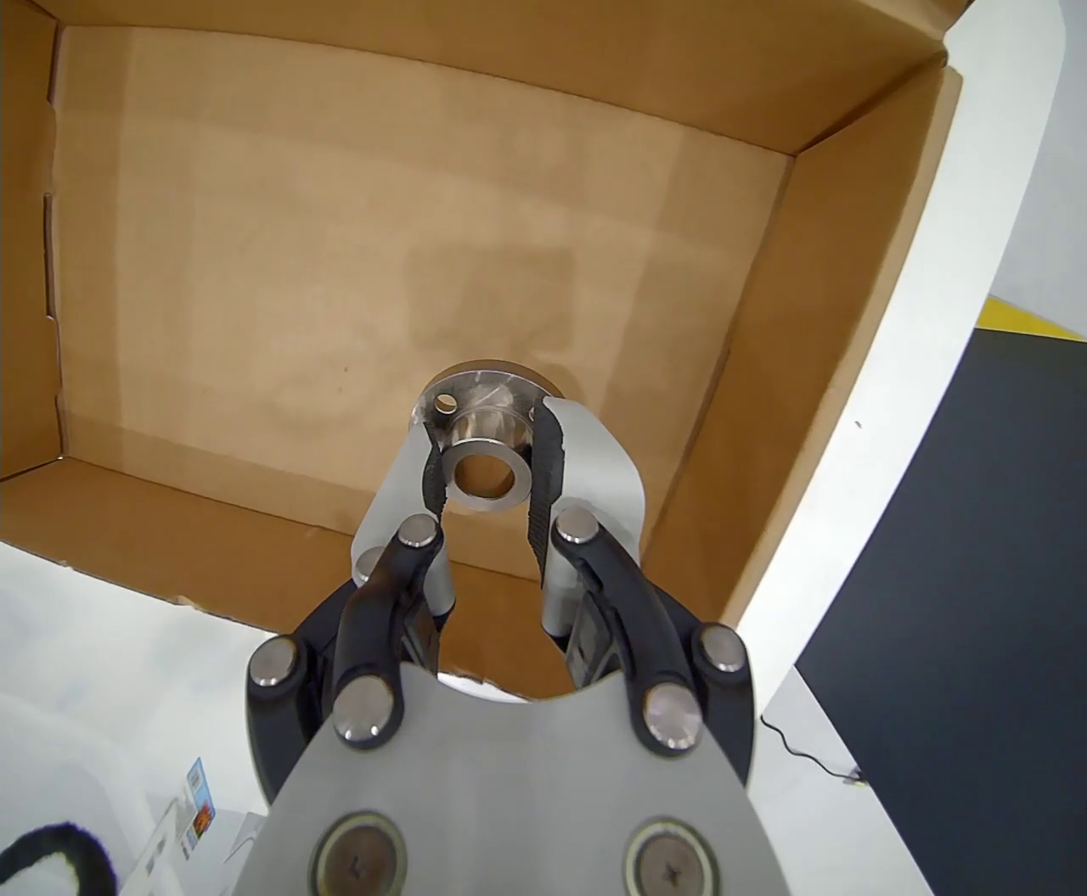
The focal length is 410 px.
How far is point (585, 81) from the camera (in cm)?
13.4
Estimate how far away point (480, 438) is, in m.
0.125
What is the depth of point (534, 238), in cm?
16.1
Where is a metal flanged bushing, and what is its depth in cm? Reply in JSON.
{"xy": [477, 406], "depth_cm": 13.1}
